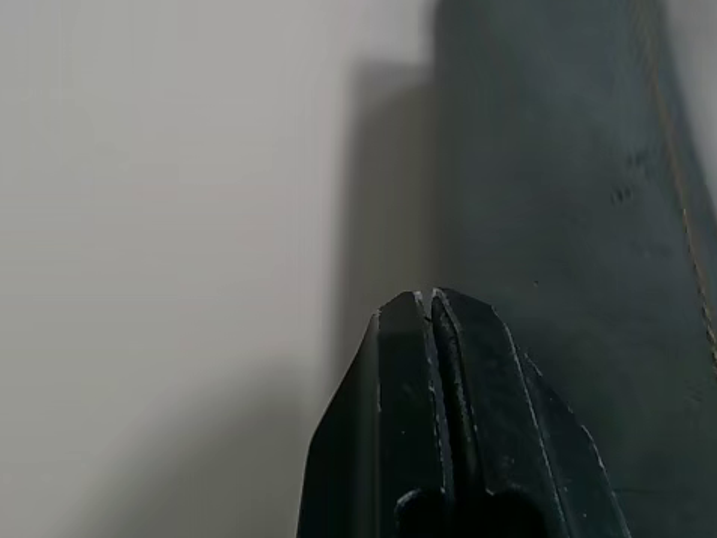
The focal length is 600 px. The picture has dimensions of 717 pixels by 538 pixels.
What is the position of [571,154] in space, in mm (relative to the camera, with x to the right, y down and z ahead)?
(39, -21, 106)

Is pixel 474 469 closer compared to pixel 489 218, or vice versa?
pixel 474 469

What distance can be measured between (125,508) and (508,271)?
0.080m

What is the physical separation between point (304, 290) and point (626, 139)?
0.072 metres

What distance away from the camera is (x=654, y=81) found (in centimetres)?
10.9

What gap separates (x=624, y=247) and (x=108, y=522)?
100mm

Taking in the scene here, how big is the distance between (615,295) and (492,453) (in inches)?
1.72

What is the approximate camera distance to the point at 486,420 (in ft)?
0.209

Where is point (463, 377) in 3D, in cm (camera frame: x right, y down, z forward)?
(1.2, 1.2, 6.8)

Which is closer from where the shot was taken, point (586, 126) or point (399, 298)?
point (399, 298)

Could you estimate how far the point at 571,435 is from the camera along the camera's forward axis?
0.216ft

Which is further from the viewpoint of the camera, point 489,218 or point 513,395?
point 489,218

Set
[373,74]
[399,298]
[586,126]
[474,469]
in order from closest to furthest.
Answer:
1. [474,469]
2. [399,298]
3. [586,126]
4. [373,74]

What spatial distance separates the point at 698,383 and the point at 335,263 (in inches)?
3.03

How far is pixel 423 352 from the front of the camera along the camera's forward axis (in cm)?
7.4

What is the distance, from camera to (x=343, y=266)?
135mm

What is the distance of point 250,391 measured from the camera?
0.391 feet

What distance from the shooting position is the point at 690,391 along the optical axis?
0.267 feet

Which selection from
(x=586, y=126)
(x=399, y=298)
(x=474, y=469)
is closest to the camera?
(x=474, y=469)

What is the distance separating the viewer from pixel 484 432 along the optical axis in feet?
0.205

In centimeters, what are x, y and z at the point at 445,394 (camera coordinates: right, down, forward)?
(1.0, 1.5, 6.9)

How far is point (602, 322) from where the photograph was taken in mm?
91

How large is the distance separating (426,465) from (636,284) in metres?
0.052
